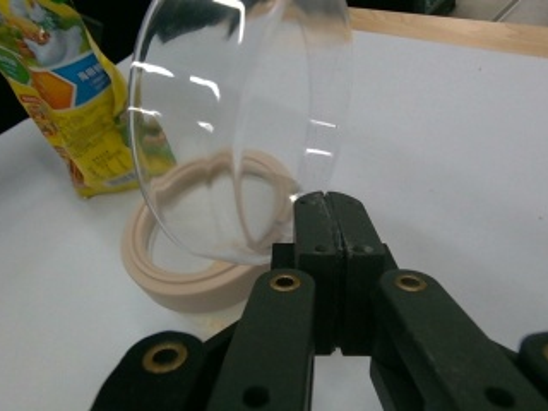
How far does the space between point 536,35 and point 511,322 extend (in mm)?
330

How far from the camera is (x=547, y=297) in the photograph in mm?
181

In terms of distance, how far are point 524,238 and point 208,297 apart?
18.0 cm

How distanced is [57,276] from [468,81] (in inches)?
14.79

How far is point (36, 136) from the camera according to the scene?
18.60 inches

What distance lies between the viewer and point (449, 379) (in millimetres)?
49

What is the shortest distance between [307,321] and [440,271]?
0.565 feet

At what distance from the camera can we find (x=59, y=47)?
0.242 meters

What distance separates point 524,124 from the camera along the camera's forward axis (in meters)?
0.260

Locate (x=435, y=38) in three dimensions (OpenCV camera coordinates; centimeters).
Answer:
(18.3, -18.9, 40.8)

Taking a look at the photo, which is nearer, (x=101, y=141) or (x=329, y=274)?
(x=329, y=274)

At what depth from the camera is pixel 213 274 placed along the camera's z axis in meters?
0.138

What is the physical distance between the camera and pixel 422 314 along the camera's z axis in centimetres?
6.3

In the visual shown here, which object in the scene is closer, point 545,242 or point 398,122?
point 545,242

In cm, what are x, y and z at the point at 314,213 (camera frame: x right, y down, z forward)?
(1.1, 0.2, 10.3)

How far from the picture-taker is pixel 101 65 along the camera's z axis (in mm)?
254

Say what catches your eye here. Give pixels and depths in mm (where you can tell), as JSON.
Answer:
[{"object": "clear lid", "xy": [242, 120]}, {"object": "pouch", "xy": [62, 95], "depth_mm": 261}]

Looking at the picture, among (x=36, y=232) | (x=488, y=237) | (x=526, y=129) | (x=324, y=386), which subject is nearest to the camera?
(x=324, y=386)
